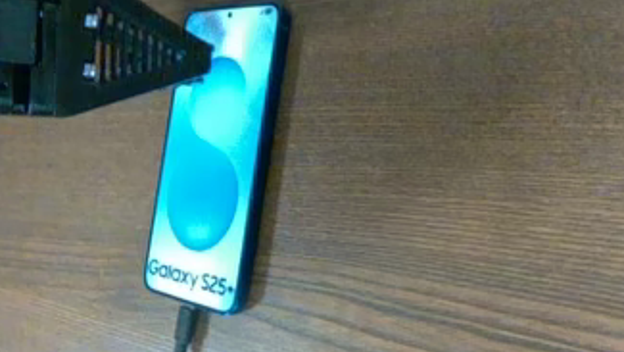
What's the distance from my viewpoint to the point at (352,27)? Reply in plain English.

Somewhere near 30.0 centimetres.

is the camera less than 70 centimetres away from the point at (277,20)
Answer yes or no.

yes

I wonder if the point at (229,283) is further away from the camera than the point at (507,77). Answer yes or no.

yes

